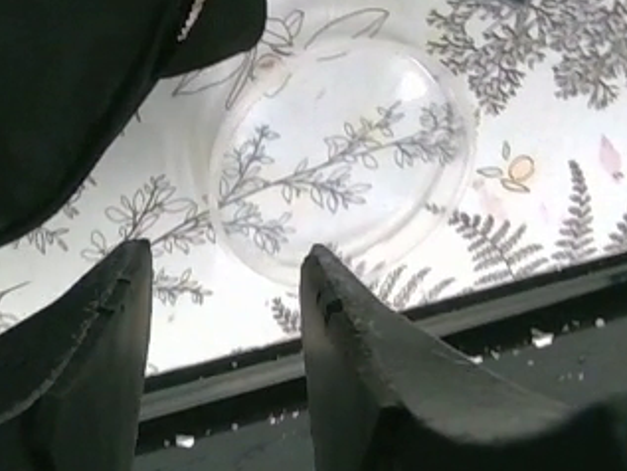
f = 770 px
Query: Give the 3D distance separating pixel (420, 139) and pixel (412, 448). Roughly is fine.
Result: 0.13 meters
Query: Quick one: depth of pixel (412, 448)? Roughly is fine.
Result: 0.07 meters
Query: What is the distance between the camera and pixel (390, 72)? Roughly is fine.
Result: 0.18 meters
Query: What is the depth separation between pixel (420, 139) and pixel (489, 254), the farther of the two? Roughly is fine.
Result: 0.03 meters
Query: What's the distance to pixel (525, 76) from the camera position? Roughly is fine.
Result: 0.19 meters
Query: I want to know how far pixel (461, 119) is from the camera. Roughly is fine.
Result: 0.19 meters
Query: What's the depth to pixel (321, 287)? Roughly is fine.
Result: 0.12 meters
